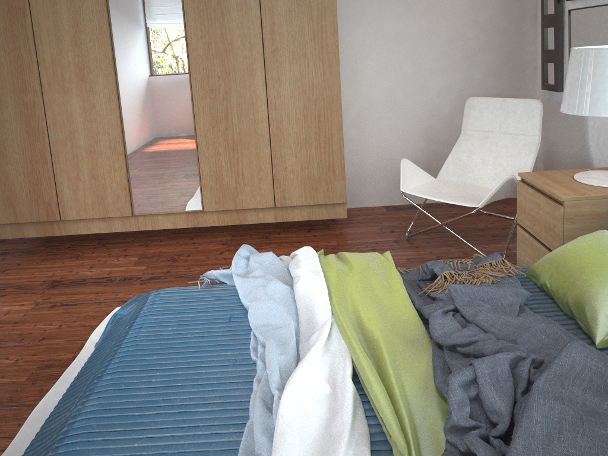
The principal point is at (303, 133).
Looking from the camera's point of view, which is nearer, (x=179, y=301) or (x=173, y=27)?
(x=179, y=301)

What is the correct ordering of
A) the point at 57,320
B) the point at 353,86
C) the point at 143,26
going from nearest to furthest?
the point at 57,320, the point at 143,26, the point at 353,86

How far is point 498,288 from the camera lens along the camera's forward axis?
1.53 meters

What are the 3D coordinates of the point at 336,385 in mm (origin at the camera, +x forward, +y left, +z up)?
(1299, -83, -631)

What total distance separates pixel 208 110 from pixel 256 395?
6.58ft

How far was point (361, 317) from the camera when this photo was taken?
5.06 feet

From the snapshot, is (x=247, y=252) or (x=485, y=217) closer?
(x=247, y=252)

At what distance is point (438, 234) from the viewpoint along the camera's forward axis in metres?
3.18

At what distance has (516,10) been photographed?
3.57m

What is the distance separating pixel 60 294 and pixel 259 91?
1521 millimetres

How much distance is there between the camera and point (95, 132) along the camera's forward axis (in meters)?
3.09

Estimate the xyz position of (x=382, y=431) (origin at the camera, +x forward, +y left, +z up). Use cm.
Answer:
(119, -18, -68)

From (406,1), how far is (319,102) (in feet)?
3.49

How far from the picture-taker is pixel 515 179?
104 inches

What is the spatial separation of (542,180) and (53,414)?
2.08 m

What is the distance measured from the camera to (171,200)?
3176 mm

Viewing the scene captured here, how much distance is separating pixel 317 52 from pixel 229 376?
78.2 inches

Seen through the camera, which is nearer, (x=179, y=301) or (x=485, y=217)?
(x=179, y=301)

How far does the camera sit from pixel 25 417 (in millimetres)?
1758

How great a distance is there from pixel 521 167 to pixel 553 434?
2.20 m

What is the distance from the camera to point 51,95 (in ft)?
10.0

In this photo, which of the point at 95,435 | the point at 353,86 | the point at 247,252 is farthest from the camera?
the point at 353,86

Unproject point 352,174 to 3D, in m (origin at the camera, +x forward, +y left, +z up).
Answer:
(3.75, -0.36, -0.29)
